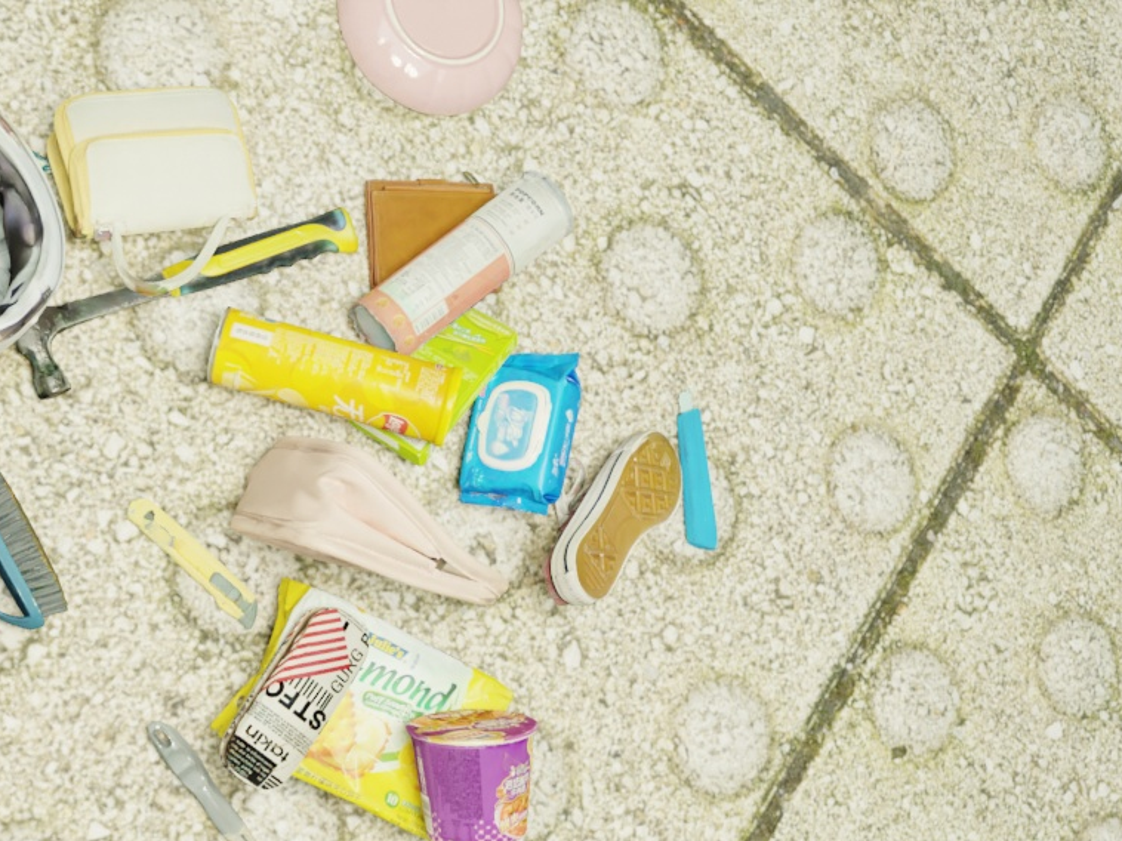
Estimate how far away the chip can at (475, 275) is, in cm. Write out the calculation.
Edge pixels: (365, 341), (561, 192)
True span parallel to the image plane ~ 22.3 cm
Span in pixels = sqrt((561 - 365)**2 + (341 - 192)**2) = 246 px
Focal length ~ 1360 px
Depth = focal length * true span / span in pixels = 1360 * 22.3 / 246 = 123.3 cm
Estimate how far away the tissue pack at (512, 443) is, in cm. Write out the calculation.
Edge pixels: (535, 353), (506, 507)
True span parallel to the image plane ~ 14.5 cm
Span in pixels = sqrt((535 - 506)**2 + (507 - 353)**2) = 157 px
Depth = focal length * true span / span in pixels = 1360 * 14.5 / 157 = 125.6 cm
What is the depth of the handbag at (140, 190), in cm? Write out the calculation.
Edge pixels: (60, 192), (255, 192)
True span parallel to the image plane ~ 16.5 cm
Span in pixels = 255 - 60 = 195 px
Depth = focal length * true span / span in pixels = 1360 * 16.5 / 195 = 115.1 cm
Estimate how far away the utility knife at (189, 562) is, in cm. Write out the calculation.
Edge pixels: (133, 500), (255, 619)
True span parallel to the image plane ~ 14.8 cm
Span in pixels = sqrt((255 - 133)**2 + (619 - 500)**2) = 170 px
Depth = focal length * true span / span in pixels = 1360 * 14.8 / 170 = 118.4 cm
